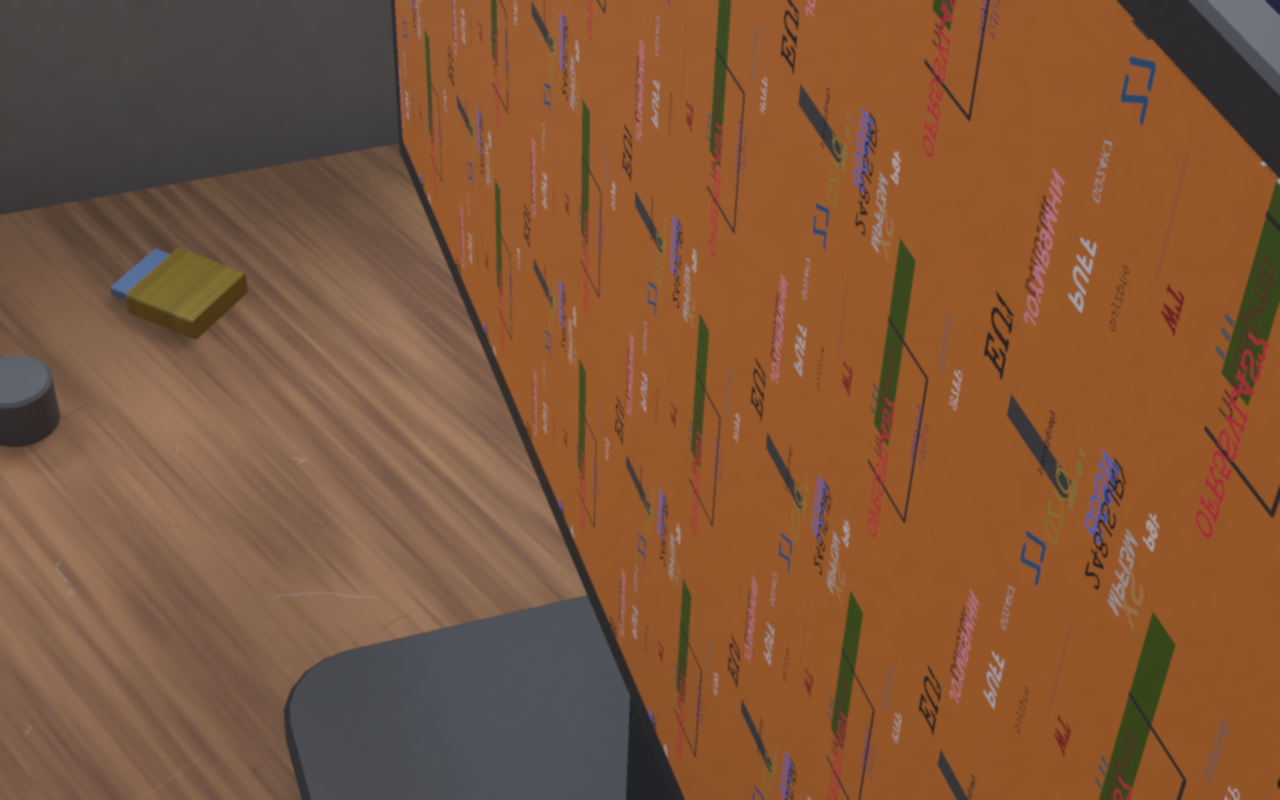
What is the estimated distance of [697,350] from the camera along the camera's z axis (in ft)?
1.414

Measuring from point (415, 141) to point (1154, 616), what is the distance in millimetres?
462

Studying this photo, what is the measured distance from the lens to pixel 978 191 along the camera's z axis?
0.288 metres

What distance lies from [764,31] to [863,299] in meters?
0.052

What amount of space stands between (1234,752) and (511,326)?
0.373 m

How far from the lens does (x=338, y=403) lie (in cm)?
76.7

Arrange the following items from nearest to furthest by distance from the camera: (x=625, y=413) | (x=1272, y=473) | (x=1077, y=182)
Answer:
1. (x=1272, y=473)
2. (x=1077, y=182)
3. (x=625, y=413)

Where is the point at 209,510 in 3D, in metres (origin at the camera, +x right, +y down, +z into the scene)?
(-0.147, 0.038, 0.726)

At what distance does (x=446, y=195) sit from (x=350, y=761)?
17.5 cm

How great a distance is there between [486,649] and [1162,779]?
0.417 m

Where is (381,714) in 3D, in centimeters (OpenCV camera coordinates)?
(-7.9, 9.6, 65.0)

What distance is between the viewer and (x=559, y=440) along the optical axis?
57.2 centimetres

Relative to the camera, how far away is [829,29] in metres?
0.328

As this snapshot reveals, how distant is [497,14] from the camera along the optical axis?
1.780ft

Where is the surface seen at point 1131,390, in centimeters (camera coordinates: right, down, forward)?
(6.0, -0.1, 25.8)

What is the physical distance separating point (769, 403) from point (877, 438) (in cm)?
5.2

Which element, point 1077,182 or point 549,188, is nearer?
point 1077,182

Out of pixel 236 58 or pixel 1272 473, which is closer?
pixel 1272 473

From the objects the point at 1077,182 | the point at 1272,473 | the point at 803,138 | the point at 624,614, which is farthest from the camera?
the point at 624,614

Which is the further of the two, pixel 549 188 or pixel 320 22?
pixel 320 22

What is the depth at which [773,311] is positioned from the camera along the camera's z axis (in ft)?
1.249

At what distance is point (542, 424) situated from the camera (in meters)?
0.589

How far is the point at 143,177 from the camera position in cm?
85.3
